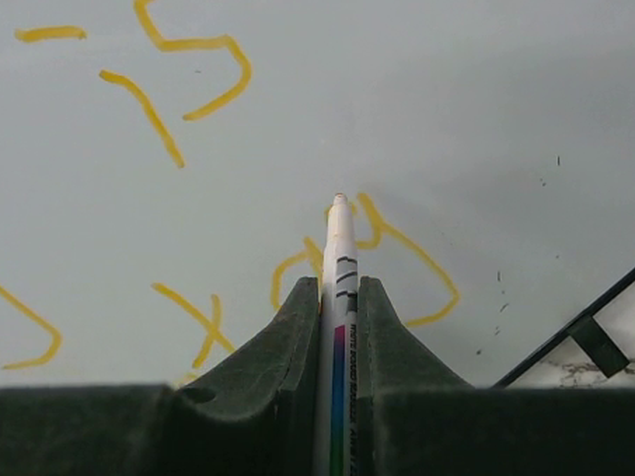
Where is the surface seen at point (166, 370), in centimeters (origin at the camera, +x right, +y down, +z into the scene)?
(-6.6, 5.8, 25.2)

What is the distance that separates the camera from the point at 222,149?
210 mm

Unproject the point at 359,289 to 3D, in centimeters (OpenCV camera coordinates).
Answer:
(1.1, 1.3, 13.9)

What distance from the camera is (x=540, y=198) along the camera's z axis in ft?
0.726

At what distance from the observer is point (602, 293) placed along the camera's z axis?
243mm

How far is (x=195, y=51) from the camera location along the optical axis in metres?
0.195

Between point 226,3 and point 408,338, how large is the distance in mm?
139

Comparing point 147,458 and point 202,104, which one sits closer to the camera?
point 147,458

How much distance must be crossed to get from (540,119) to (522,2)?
4.5cm

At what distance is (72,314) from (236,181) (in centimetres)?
9.1

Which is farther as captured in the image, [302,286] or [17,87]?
[17,87]

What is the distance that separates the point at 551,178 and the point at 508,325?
7.2 cm

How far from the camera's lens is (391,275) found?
235 mm

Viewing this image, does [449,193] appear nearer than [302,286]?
No

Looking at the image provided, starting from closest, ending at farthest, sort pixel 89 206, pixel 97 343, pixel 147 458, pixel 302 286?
1. pixel 147 458
2. pixel 302 286
3. pixel 89 206
4. pixel 97 343

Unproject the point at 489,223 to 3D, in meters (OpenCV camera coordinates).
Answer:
(0.072, -0.006, 0.226)

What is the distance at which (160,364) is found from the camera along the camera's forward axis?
0.250 m

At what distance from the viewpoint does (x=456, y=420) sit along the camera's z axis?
0.112 feet

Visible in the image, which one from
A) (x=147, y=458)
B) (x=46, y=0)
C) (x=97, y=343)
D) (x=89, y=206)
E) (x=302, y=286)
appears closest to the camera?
(x=147, y=458)

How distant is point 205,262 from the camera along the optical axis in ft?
0.755

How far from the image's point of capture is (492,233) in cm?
22.8

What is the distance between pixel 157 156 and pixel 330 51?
7.5 cm

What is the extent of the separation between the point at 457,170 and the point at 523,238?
0.045 meters
